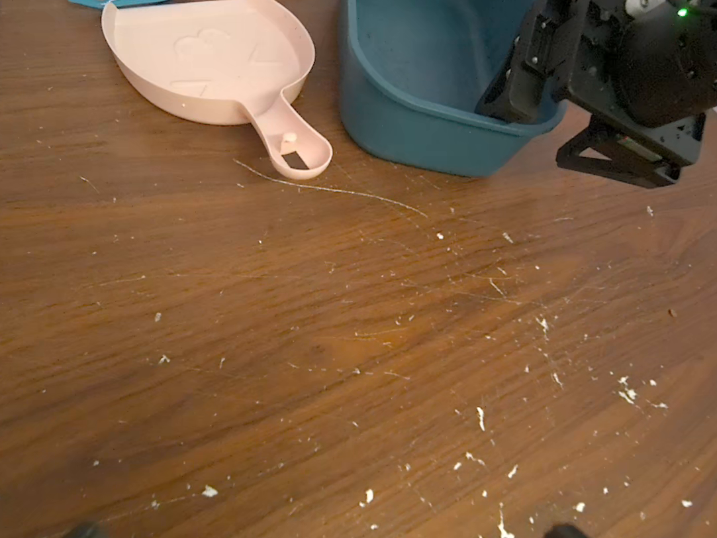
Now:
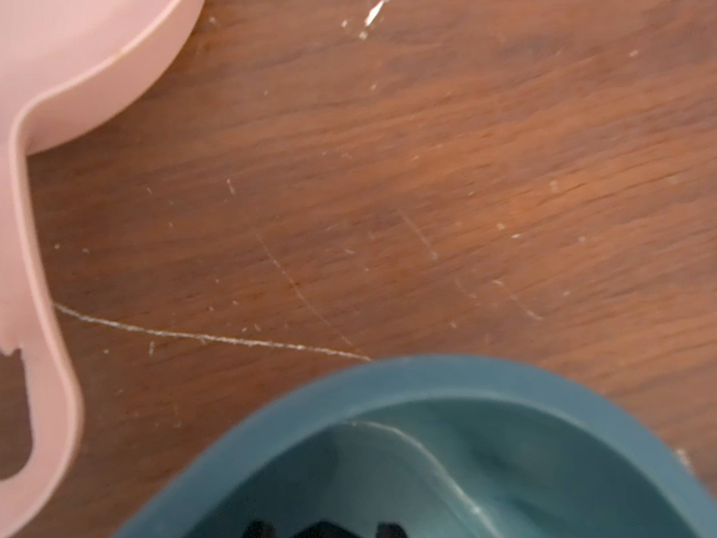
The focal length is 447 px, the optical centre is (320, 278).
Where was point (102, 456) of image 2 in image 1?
[293, 209]
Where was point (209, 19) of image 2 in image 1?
[302, 93]
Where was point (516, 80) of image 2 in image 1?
hidden
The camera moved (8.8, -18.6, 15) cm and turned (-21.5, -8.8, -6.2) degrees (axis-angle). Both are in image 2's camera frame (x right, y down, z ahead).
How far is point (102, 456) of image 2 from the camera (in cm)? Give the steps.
Same point in image 1: (293, 209)
Lens distortion: small, but non-square pixels can throw off triangulation
Estimated depth: about 10.7 cm
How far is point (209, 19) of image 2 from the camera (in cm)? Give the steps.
Same point in image 1: (302, 93)
Lens distortion: small, but non-square pixels can throw off triangulation
Estimated depth: about 12.6 cm
